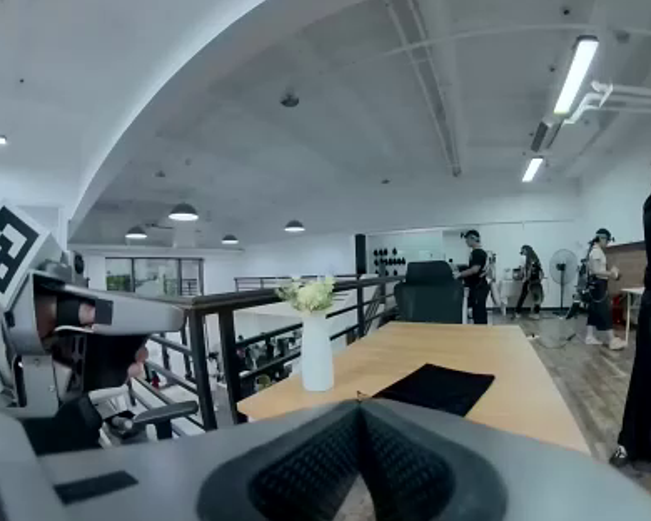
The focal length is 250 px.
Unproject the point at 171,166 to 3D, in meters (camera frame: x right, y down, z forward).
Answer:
(-3.289, -1.985, 4.903)

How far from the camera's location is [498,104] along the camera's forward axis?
2775 millimetres

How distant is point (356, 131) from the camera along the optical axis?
13.513ft

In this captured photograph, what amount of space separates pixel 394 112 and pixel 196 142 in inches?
136.24

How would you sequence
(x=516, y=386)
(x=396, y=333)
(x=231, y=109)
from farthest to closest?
(x=231, y=109)
(x=396, y=333)
(x=516, y=386)

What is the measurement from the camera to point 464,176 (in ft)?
16.95

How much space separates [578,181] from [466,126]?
331.8 centimetres

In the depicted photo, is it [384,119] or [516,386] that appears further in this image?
[384,119]

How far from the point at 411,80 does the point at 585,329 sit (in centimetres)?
458.0

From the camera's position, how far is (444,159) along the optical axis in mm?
4775

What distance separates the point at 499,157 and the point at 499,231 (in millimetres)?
1617

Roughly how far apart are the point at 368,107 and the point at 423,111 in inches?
33.31

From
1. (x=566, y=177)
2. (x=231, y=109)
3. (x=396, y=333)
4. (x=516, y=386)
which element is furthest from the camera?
(x=566, y=177)

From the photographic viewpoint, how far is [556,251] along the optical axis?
4130mm

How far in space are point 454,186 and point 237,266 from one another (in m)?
5.80

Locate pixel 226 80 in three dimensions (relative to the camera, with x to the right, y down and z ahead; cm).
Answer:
(-133.3, -229.3, 285.1)

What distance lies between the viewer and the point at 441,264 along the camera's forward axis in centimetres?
165.2

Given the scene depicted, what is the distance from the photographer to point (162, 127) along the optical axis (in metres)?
3.62

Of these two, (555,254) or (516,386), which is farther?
(555,254)

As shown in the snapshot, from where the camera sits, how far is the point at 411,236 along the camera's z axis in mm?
5597

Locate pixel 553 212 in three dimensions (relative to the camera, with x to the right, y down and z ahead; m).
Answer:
(4.967, -1.142, 4.191)

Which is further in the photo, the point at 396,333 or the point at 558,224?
the point at 558,224

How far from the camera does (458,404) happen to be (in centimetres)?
49.4
